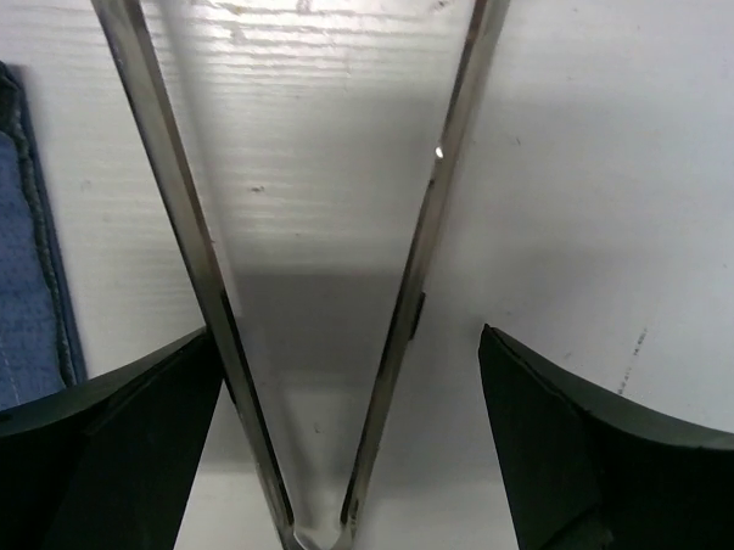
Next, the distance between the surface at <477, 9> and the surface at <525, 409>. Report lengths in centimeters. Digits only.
9.9
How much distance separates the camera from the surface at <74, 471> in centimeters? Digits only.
7.5
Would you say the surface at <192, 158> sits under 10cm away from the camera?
no
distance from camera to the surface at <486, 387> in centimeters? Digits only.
14.4
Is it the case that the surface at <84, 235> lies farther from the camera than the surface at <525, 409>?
yes
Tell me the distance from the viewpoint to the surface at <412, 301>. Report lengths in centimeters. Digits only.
14.8
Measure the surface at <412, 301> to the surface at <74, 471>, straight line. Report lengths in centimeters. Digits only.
9.8
